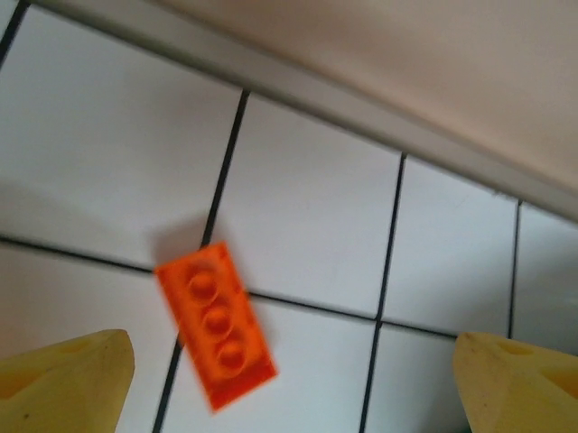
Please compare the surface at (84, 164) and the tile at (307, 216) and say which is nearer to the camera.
surface at (84, 164)
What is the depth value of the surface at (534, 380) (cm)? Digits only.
6.5
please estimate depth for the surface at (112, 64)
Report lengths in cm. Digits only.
15.9
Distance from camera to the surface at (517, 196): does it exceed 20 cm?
Yep.
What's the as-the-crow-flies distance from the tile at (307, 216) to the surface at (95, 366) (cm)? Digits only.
12.3
